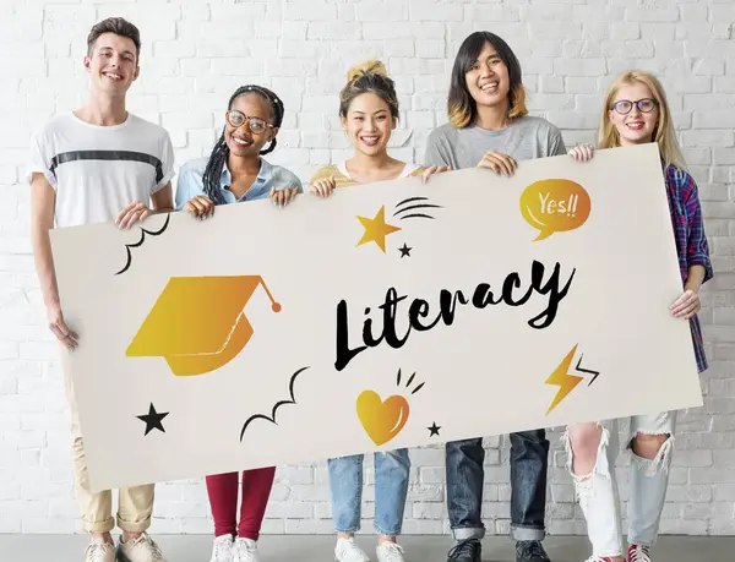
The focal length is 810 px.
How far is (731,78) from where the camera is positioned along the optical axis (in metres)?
2.81

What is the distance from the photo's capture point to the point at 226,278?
82.4 inches

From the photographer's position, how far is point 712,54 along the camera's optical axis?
2.81 m

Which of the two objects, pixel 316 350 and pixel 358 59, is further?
pixel 358 59

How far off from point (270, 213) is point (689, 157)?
1.56 m

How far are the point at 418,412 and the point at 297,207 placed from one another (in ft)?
2.06

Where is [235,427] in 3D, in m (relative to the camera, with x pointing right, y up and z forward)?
(-0.34, -0.38, 2.11)

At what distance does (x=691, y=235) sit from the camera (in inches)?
89.7

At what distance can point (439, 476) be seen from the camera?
9.49 feet

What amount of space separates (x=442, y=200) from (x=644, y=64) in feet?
3.76

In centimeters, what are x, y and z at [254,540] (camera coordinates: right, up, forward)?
(-33, -77, 239)

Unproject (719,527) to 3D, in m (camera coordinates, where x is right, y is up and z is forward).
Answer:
(1.25, -0.87, 2.87)

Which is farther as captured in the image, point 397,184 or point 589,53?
point 589,53

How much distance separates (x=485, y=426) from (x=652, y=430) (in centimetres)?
50

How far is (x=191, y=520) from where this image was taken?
291cm

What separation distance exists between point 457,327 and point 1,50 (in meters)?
1.89

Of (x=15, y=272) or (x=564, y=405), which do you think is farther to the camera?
(x=15, y=272)

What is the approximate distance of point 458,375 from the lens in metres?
2.14

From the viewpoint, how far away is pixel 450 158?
238 cm

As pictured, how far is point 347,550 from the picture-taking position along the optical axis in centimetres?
244

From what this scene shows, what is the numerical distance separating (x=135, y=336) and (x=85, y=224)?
12.3 inches
